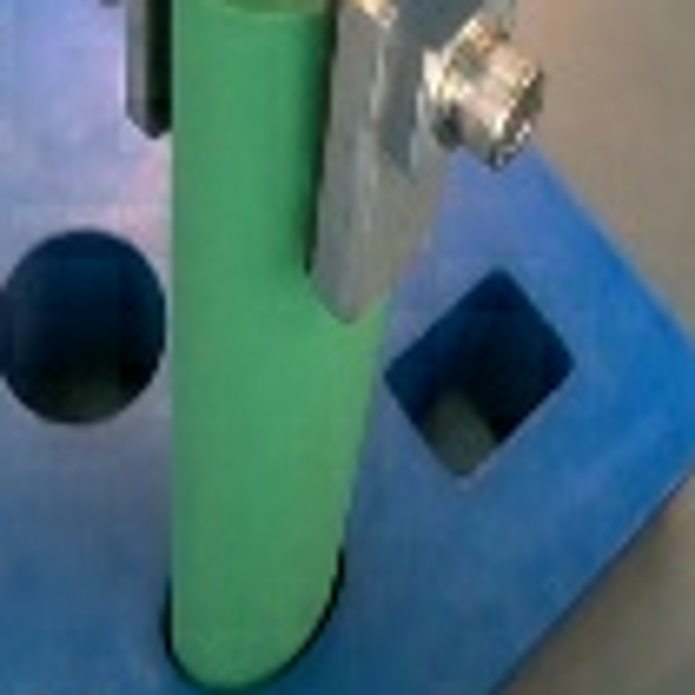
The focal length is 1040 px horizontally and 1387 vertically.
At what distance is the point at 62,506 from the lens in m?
0.231

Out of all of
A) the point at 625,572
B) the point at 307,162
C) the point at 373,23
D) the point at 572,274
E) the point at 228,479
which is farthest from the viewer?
the point at 625,572

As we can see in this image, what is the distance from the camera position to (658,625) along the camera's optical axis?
297 millimetres

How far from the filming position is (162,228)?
26.2 centimetres

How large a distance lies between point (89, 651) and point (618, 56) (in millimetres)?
252

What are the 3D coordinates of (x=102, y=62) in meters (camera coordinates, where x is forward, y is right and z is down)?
(0.280, -0.067, -0.059)

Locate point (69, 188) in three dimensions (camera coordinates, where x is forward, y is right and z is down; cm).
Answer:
(26.4, -7.2, -3.1)

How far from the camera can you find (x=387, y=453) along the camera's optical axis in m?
0.247

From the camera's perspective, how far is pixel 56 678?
8.56 inches

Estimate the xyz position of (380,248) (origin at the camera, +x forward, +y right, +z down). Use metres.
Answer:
(0.135, 0.004, -0.009)

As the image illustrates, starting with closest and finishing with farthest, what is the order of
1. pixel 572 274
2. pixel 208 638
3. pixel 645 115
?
pixel 208 638, pixel 572 274, pixel 645 115

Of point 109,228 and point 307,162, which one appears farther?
point 109,228

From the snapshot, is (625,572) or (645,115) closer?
(625,572)

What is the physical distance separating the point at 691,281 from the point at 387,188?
0.786 feet

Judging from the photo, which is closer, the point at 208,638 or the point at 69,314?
the point at 208,638

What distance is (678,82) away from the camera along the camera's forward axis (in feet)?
1.240

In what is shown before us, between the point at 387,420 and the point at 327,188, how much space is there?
0.123 metres

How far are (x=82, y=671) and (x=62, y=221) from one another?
8.9cm

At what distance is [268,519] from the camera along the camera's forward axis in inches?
7.40

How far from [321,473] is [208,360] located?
0.105ft

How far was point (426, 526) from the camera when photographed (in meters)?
0.243

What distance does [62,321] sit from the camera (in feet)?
0.906

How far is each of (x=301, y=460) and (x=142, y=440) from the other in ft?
0.237
